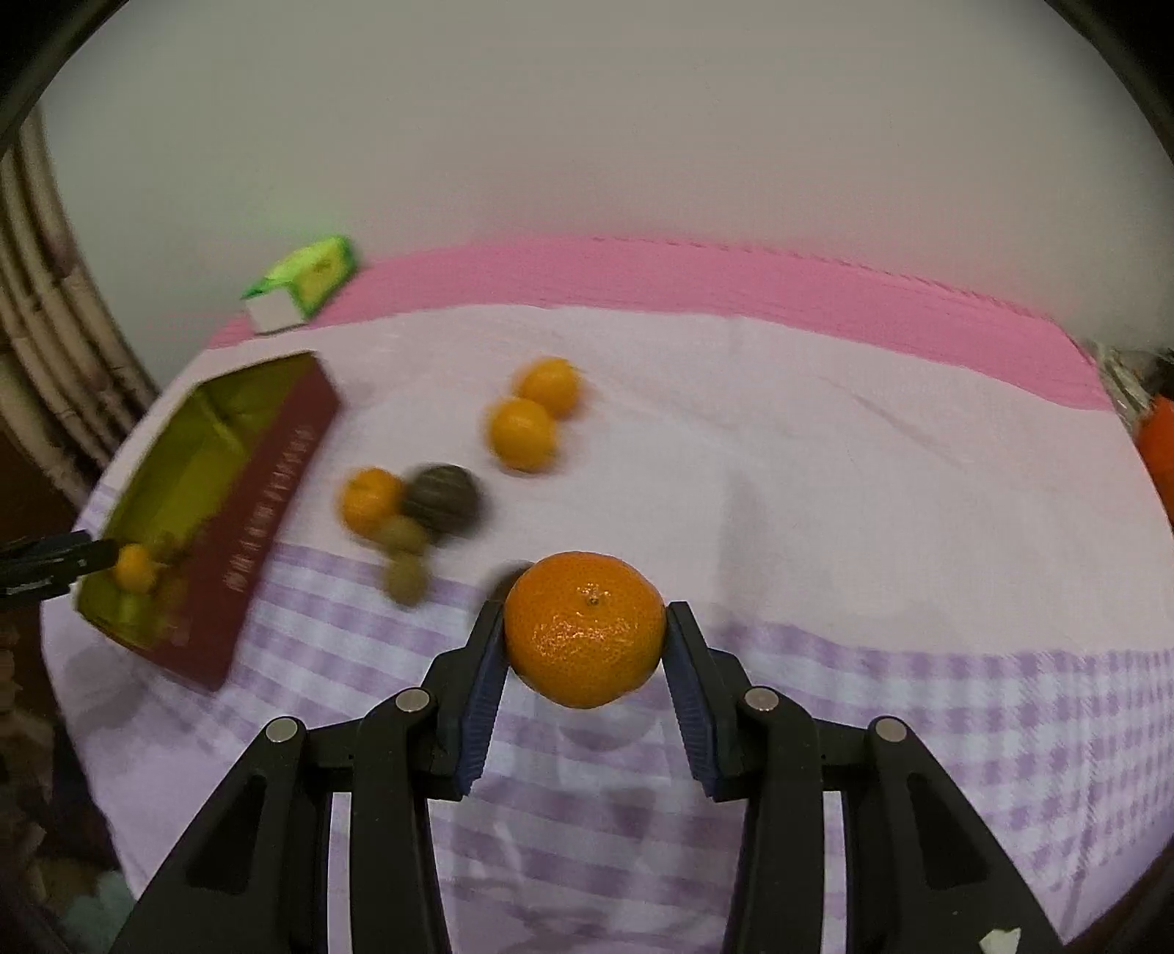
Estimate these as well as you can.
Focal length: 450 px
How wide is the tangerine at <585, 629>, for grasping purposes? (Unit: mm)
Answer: Something like 39 mm.
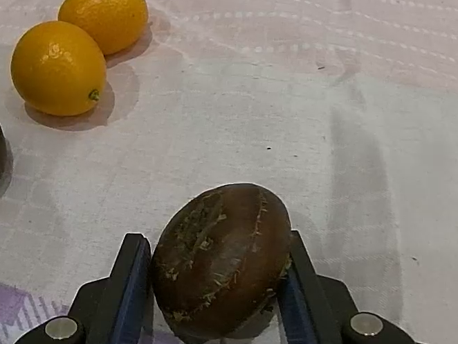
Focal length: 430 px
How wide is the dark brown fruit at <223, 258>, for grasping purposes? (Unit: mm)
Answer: Something like 40 mm.
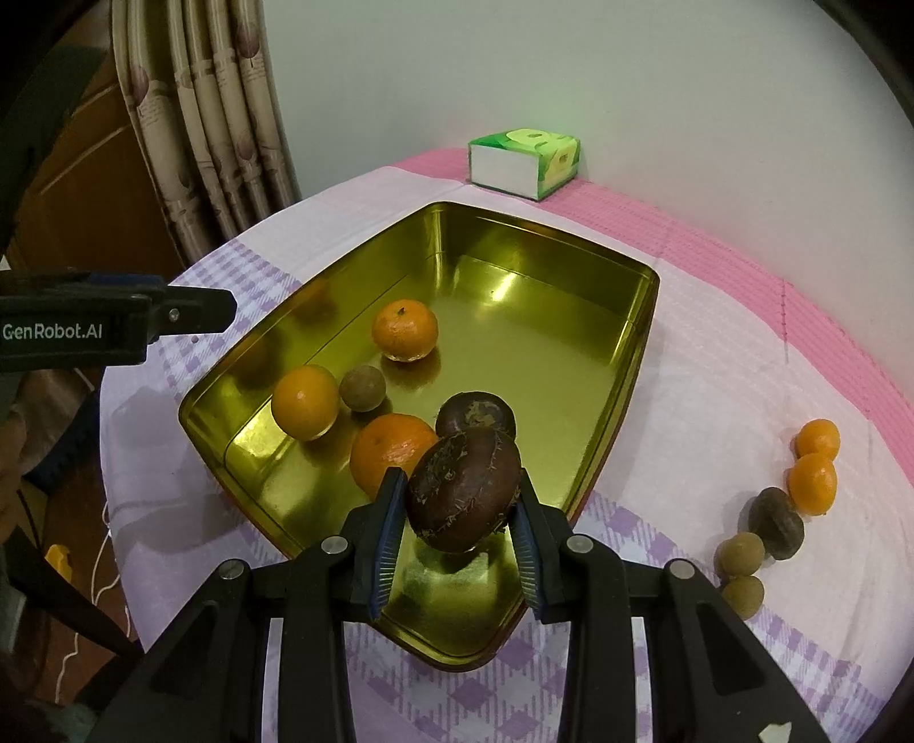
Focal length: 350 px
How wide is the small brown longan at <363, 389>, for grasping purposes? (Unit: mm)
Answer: Something like 25 mm.
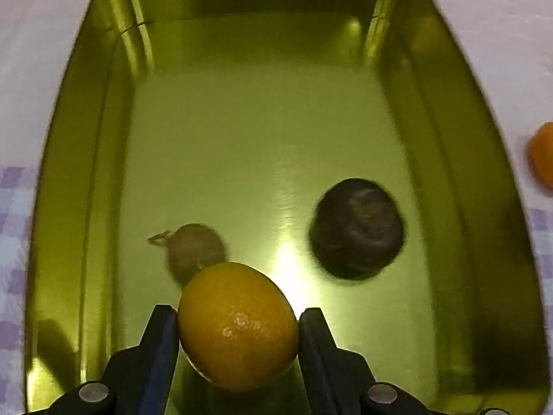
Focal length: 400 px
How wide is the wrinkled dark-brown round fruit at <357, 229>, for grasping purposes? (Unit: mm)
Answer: Something like 42 mm.
